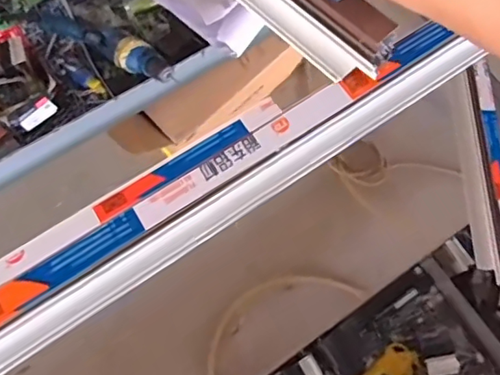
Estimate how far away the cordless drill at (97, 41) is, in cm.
95.7
